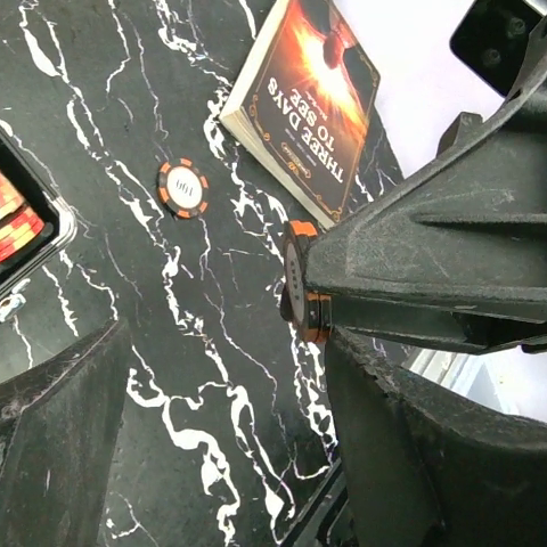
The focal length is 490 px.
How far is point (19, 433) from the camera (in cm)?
7.4
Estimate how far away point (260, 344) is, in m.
0.35
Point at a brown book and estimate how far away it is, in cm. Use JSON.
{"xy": [299, 105], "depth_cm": 40.6}
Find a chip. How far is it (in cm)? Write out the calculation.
Pixel: (181, 182)
Edge pixels: (182, 158), (182, 218)
Apparent span = 218 - 158 = 60 px
Real span ≈ 4.1 cm
Distance from the camera = focal length * real span / apparent span = 490 * 4.1 / 60 = 33.5 cm
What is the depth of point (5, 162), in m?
0.21
